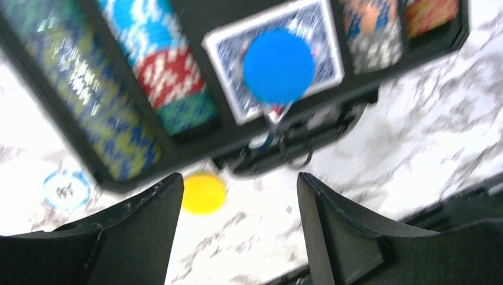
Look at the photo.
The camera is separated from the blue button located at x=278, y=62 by 17.0 centimetres.
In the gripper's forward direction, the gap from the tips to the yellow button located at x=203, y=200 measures 5.0 centimetres.
